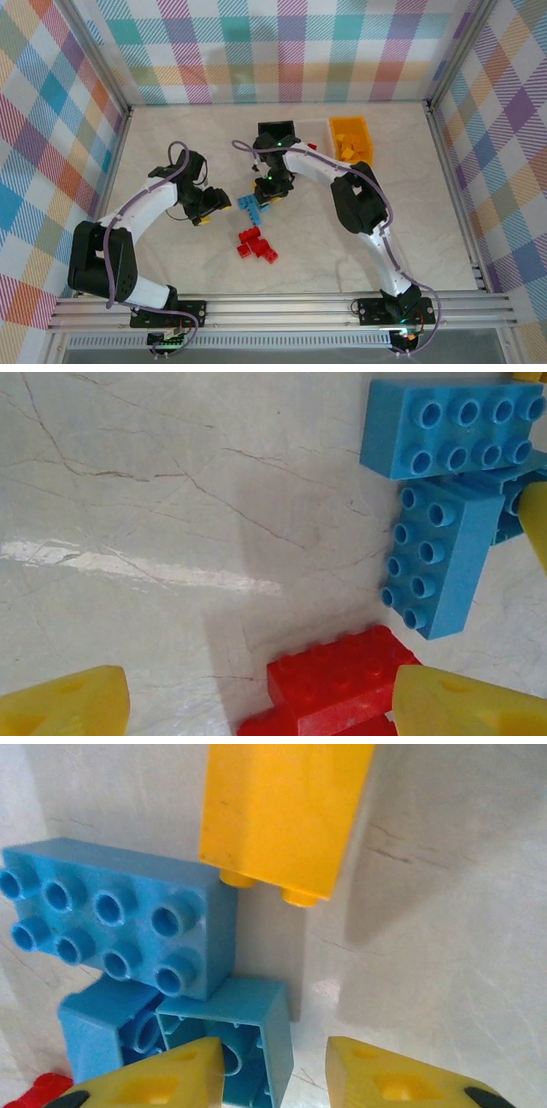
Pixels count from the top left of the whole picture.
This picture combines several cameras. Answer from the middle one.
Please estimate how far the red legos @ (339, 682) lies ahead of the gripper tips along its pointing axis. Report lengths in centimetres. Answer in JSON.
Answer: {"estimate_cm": 6.0}
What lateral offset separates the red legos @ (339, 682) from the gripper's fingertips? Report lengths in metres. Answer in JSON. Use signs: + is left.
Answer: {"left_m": -0.033}
